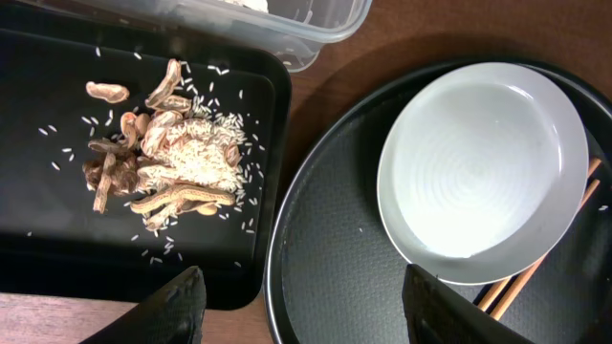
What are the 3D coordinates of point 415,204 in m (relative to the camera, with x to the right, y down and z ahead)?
(0.096, 0.028, 0.273)

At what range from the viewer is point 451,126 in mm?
267

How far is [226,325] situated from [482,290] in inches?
9.55

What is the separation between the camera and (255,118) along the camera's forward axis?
0.822ft

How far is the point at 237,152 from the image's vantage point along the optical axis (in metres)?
0.250

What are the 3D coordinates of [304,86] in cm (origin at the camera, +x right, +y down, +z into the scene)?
(-0.1, -7.0, 25.3)

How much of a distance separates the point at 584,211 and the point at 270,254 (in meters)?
0.302

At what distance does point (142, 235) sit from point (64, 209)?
0.202ft

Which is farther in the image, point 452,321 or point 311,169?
point 311,169

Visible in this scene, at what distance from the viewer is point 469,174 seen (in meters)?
0.276

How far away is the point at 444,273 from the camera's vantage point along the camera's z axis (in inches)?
10.87

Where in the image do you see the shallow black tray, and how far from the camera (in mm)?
(57,258), 246 mm

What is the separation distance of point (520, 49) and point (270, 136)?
0.763ft

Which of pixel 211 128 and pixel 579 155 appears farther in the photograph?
pixel 579 155

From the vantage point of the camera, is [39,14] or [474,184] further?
[474,184]

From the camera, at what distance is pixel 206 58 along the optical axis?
233 mm

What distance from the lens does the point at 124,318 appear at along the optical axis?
6.3 cm

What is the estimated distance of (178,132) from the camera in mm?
232
